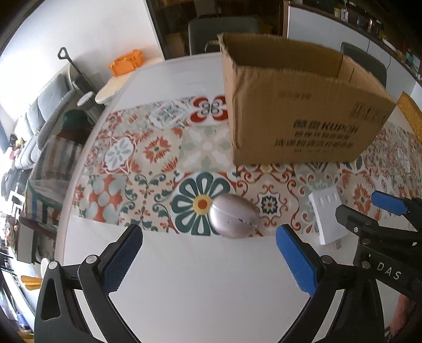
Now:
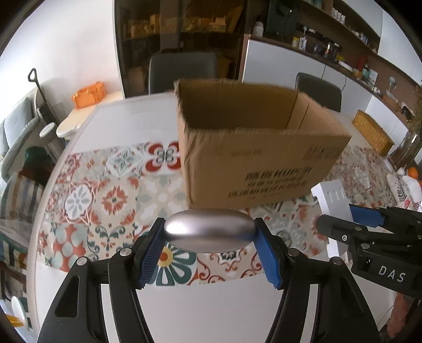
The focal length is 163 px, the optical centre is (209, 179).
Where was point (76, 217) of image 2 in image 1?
[115, 167]
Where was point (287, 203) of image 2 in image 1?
[331, 165]
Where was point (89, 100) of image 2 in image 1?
[128, 67]
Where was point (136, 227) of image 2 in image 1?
[177, 174]
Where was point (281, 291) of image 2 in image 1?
hidden
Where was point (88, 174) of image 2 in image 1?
[130, 127]
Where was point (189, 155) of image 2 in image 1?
[237, 91]
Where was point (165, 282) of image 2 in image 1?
[201, 232]
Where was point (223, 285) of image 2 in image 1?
[260, 241]
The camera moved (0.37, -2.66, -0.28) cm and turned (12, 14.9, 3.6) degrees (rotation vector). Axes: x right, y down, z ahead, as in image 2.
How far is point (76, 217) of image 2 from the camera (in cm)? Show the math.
In image 1: (115, 167)
Lens distortion: too large to triangulate
Depth by eye ≈ 21.8 cm
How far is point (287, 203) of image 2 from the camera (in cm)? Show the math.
In image 1: (331, 165)
Lens distortion: too large to triangulate
Depth by eye ≈ 26.6 cm
